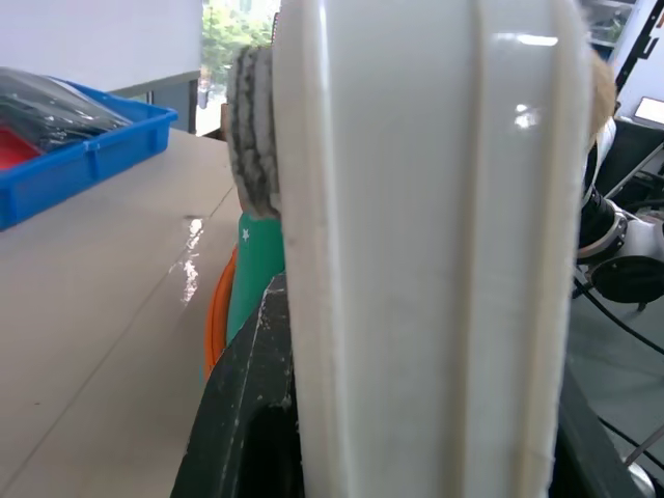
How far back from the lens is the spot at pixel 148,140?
61.7 cm
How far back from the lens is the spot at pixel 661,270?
35.8 cm
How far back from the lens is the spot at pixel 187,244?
47.3 cm
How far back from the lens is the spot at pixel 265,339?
6.7 cm
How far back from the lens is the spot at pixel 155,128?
61.4 cm
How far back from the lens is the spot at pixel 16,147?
47.1 cm
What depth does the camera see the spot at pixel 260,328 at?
7.0 cm
